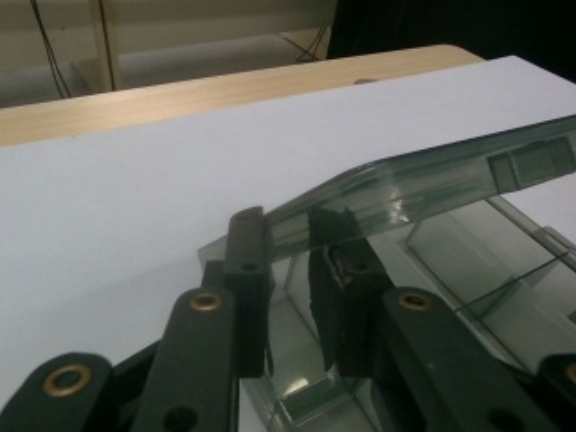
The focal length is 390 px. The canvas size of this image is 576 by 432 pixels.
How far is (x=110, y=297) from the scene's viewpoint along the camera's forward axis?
0.207 m

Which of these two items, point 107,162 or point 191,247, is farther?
point 107,162

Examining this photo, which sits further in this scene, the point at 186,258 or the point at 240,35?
the point at 240,35

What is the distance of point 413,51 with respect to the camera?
0.610 meters

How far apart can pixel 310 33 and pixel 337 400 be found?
200.2cm

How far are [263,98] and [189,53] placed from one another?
1.538 metres

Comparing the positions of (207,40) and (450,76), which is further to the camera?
(207,40)

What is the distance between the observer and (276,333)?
209 mm

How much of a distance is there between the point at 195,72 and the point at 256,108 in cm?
143.5

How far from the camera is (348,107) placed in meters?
0.406

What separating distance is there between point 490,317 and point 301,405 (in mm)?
125

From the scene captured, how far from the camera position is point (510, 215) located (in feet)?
0.854

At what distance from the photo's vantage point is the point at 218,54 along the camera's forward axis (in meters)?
1.818

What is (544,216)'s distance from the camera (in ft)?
1.076

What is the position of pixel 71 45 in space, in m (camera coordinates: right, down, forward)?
(-0.698, -0.548, 1.189)

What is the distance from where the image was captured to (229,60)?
1.799 m

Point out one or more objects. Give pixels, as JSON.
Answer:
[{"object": "raised lid", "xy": [445, 177]}]

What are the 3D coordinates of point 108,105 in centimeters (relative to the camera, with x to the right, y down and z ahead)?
(-18.2, -11.3, 38.1)
